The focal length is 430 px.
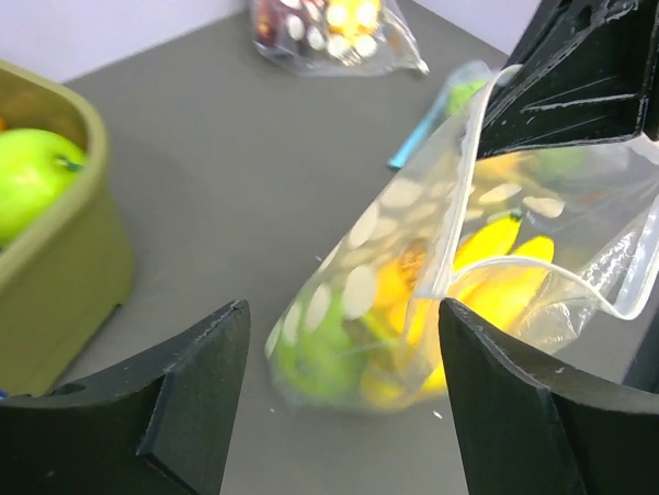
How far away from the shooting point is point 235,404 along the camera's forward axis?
13.0cm

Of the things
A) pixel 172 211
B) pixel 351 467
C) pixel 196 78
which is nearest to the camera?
pixel 351 467

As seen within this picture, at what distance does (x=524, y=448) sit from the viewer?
0.250ft

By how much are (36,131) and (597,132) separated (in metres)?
0.324

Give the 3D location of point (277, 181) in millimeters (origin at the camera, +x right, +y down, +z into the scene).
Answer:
(-59, -75, 494)

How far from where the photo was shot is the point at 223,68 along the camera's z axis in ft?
1.947

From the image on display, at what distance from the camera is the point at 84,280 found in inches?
11.87

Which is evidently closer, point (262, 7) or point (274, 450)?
point (274, 450)

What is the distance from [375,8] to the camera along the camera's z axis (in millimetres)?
620

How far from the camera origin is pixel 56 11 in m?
0.491

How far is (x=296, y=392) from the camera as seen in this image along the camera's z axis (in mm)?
365

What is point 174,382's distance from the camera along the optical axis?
8.6 cm

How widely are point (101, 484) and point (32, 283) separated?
9.20 inches

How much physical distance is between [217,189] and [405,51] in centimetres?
35.8

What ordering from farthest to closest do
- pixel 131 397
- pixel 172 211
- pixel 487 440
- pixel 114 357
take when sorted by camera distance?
pixel 172 211 → pixel 114 357 → pixel 487 440 → pixel 131 397

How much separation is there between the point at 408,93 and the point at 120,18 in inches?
15.30

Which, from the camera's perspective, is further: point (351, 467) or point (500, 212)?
point (351, 467)

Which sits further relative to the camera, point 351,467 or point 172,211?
point 172,211

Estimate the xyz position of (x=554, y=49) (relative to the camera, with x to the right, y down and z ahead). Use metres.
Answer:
(0.093, -0.082, 0.175)

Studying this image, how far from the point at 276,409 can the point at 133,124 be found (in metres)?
0.377

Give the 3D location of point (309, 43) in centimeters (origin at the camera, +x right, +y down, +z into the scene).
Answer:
(-2.7, -28.2, 59.4)

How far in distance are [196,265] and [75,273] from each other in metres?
0.141

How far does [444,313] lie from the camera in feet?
0.452
